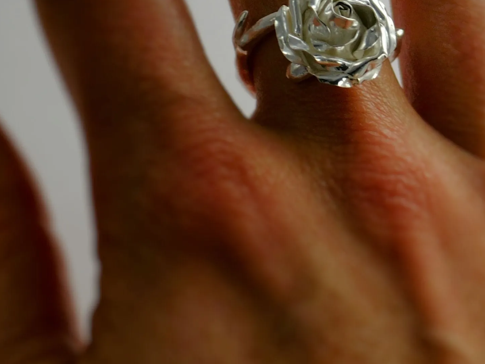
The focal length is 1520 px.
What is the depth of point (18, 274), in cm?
18.5
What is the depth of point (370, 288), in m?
0.191
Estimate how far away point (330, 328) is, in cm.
18.6
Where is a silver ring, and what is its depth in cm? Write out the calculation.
Pixel: (324, 33)
Edge pixels: (232, 40), (402, 31)
Span in pixels = sqrt((402 - 232)^2 + (40 - 31)^2) = 170 px
Actual span: about 2.2 cm
Depth = focal length * actual span / span in pixels = 1520 * 2.2 / 170 = 19.7 cm
